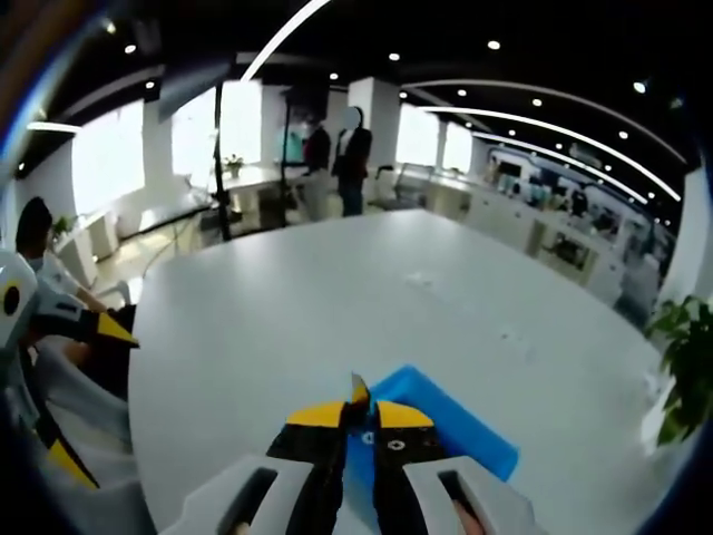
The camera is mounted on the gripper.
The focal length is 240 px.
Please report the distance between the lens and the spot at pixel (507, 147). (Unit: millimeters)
From where the picture was taken, the spot at pixel (507, 147) is about 4084 millimeters away.

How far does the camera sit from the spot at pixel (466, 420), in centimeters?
The camera sees the spot at pixel (466, 420) at a depth of 19.5 centimeters.

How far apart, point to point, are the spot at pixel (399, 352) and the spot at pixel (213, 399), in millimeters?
The estimated distance from the spot at pixel (213, 399) to the spot at pixel (399, 352) is 268 millimeters.

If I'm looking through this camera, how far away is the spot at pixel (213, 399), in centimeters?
The spot at pixel (213, 399) lies at roughly 23.0 centimeters from the camera.

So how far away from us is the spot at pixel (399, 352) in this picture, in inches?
From where the picture was taken, the spot at pixel (399, 352) is about 13.1 inches away.

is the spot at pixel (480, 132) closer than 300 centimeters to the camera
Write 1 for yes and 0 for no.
0

